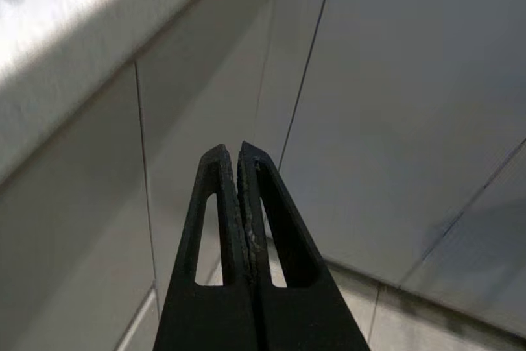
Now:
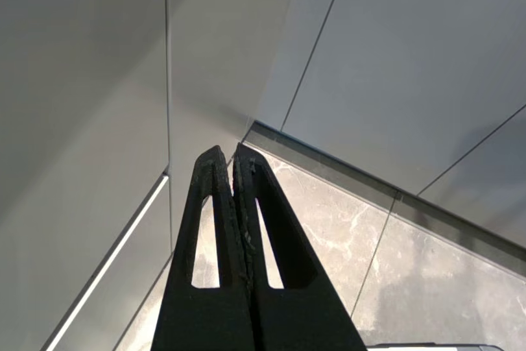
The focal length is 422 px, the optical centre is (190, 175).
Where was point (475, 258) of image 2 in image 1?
[466, 346]
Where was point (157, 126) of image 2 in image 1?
[144, 243]
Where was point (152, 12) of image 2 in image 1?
[136, 154]
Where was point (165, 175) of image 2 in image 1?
[153, 289]
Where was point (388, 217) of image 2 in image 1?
[375, 310]
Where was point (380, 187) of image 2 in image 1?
[364, 278]
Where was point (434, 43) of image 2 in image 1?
[387, 148]
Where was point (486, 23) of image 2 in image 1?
[427, 131]
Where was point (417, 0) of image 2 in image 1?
[366, 114]
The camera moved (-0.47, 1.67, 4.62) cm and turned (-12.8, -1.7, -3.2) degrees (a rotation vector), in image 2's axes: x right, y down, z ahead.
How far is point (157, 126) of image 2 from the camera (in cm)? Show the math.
Match in image 1: (144, 243)
Lens distortion: small
Without the rotation = (144, 243) rotated by (12.8, 1.7, 3.2) degrees = (156, 146)
Disparity in y = 146 - 126 = 20 px
Pixels from centre = 146 - 175 = -29 px
Depth = (focal length · move down - pixels from centre · move ahead) / disparity = (422 · 1.67 - (-29) · 4.62) / 20 = (704.74 - (-133.98)) / 20 = 838.72 / 20 = 41.9 cm
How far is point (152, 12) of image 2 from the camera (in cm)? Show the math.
Match in image 1: (136, 154)
Lens distortion: small
Without the rotation = (136, 154) rotated by (12.8, 1.7, 3.2) degrees = (151, 54)
Disparity in y = 54 - 12 = 42 px
Pixels from centre = 54 - 175 = -121 px
Depth = (focal length · move down - pixels from centre · move ahead) / disparity = (422 · 1.67 - (-121) · 4.62) / 42 = (704.74 - (-559.02)) / 42 = 1263.76 / 42 = 30.1 cm
